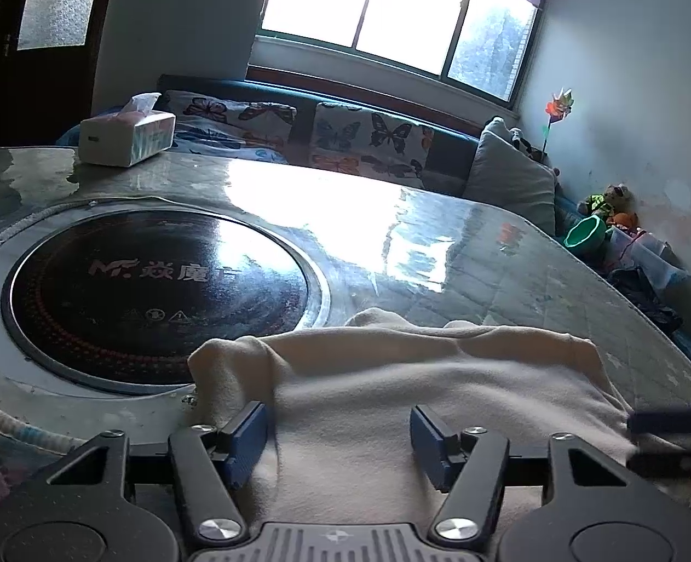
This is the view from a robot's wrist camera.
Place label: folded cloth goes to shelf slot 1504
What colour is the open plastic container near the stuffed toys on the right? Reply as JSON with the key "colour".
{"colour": "green"}

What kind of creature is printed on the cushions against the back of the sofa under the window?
Butterflies

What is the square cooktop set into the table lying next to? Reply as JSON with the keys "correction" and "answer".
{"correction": "The cooktop is round, not square.", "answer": "It is next to a folded piece of cream fabric."}

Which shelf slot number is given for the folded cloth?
Slot 1504

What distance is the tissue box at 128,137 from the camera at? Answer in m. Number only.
0.411

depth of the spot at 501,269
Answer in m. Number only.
0.442

